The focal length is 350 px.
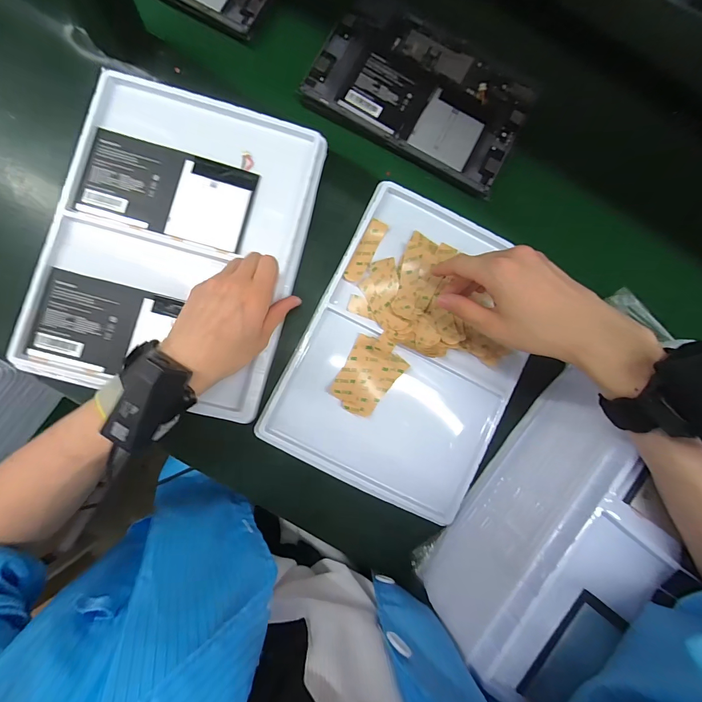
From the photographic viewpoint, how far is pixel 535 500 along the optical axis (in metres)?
0.324

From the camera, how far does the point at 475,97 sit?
1.454 ft

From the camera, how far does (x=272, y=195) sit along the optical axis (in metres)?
0.384

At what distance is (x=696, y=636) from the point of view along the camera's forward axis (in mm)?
211

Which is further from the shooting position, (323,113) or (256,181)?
(323,113)

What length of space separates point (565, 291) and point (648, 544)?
0.201 m

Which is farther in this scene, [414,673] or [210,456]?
[210,456]

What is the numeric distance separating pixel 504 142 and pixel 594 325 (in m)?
0.301

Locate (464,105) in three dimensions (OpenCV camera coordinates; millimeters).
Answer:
(141, -305, 440)

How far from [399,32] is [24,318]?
53.7 centimetres

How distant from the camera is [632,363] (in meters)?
0.252

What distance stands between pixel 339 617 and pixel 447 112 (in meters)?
0.540

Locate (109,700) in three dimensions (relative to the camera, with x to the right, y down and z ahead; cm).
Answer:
(-11.4, 16.4, 16.2)

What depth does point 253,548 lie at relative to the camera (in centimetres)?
29.9

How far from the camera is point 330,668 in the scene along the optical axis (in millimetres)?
215

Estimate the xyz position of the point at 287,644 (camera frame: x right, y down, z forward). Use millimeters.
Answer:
(-41, 190, 226)

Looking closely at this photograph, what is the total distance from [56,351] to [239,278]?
0.210 meters

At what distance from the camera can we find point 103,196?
0.364 m

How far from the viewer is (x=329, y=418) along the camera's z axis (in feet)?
1.305

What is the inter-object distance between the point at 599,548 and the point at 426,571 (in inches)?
6.75

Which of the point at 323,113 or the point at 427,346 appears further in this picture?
the point at 323,113

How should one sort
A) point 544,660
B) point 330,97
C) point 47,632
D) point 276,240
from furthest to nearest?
point 330,97 → point 276,240 → point 544,660 → point 47,632

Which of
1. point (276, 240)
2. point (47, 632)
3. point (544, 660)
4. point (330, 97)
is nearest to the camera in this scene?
point (47, 632)
